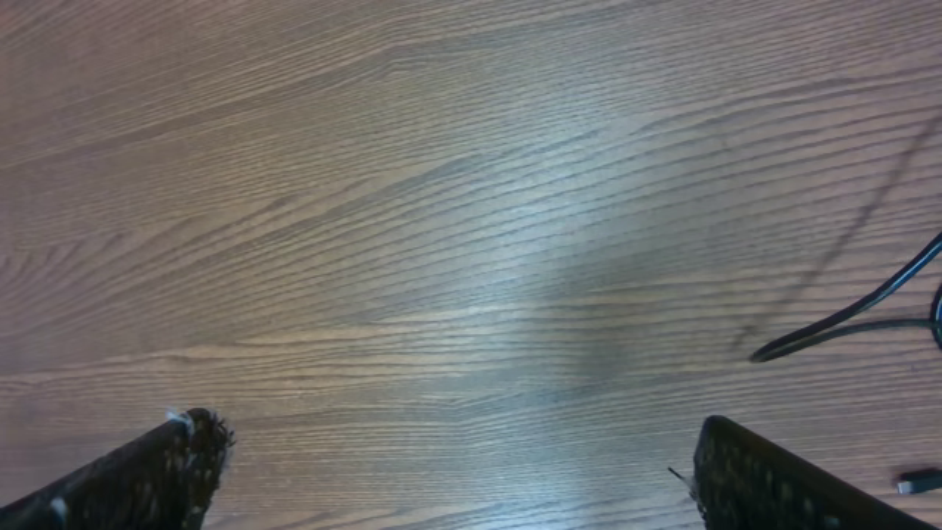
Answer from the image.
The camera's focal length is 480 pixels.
- fingertips → the plug at 916,482: 0.398 m
